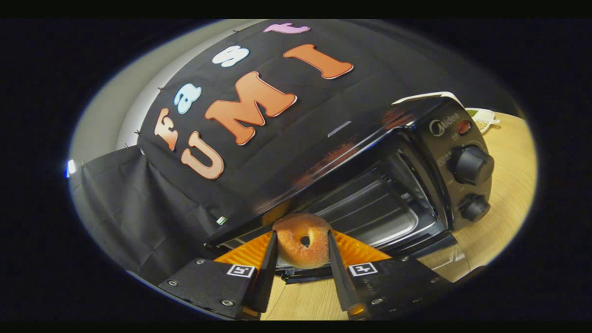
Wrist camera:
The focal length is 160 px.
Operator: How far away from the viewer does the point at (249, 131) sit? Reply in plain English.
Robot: It's about 706 millimetres away.
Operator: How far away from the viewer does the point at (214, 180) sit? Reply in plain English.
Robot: It's about 844 millimetres away.
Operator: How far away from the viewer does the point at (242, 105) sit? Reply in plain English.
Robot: It's about 664 millimetres away.
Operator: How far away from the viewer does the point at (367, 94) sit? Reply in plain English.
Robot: It's about 561 millimetres away.
